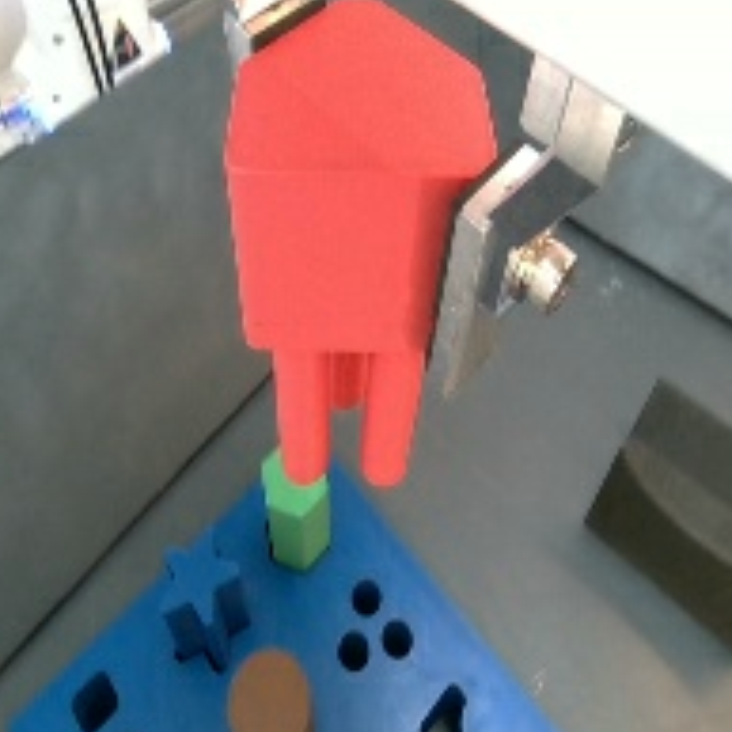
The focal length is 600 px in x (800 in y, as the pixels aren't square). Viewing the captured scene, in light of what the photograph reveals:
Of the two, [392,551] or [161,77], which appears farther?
[161,77]

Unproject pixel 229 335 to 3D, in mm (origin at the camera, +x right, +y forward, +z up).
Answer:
(-112, 480, 19)

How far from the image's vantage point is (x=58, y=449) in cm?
39.7

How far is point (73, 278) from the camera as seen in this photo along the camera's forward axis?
40.6cm

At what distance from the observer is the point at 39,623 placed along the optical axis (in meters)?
0.388

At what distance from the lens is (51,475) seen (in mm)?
394

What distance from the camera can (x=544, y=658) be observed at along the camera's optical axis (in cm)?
40.2

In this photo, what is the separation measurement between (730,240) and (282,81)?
1.784 feet

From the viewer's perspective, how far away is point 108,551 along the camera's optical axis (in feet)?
1.375

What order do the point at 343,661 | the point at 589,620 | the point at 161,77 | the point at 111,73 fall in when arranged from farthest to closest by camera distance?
the point at 111,73, the point at 161,77, the point at 589,620, the point at 343,661

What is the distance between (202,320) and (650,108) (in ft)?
1.401

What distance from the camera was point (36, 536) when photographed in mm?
386

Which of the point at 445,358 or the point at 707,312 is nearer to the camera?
the point at 445,358

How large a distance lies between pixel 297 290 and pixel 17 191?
0.340 metres

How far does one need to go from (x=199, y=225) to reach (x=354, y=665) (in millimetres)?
273

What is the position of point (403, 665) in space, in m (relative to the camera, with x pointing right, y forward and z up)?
(0.022, 0.345, -0.131)

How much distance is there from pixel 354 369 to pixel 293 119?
0.261 ft

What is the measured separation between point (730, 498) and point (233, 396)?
0.385 m

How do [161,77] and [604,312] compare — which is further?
[604,312]

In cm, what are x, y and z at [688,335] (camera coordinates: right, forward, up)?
(28.9, 55.1, 2.0)

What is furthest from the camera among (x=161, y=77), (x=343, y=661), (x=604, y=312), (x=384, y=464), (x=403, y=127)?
(x=604, y=312)

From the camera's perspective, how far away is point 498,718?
13.10 inches

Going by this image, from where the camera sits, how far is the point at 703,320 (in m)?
0.560
